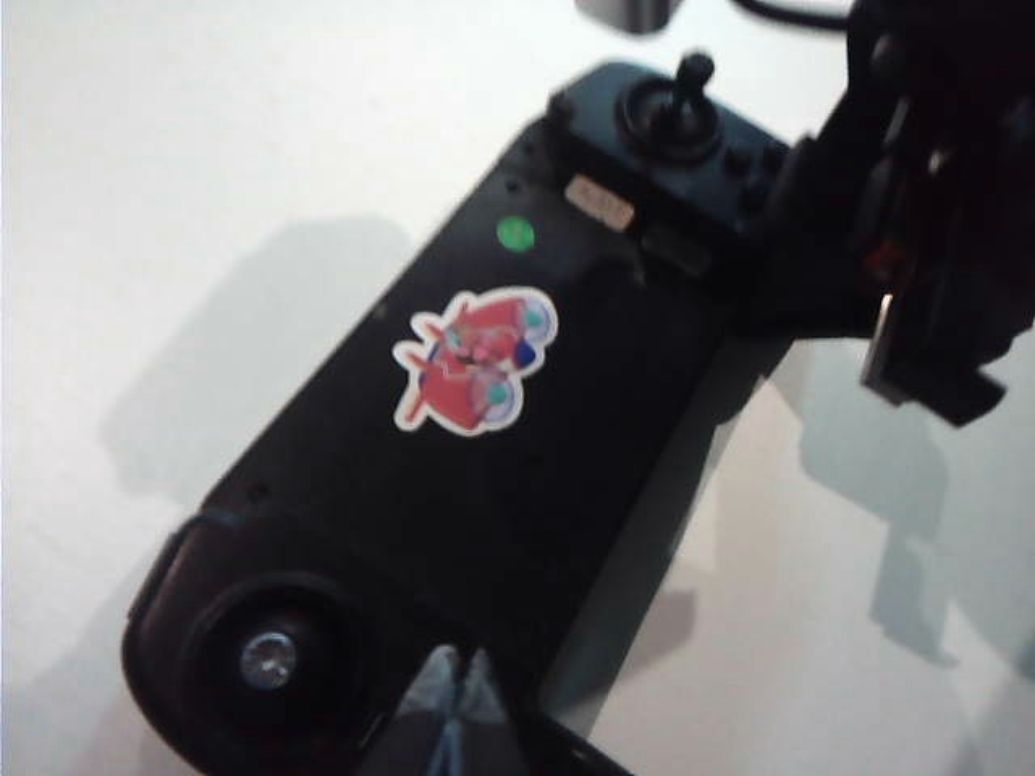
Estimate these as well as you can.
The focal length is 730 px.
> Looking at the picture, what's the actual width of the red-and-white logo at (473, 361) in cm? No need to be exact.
4
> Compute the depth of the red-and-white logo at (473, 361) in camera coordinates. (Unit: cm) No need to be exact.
18
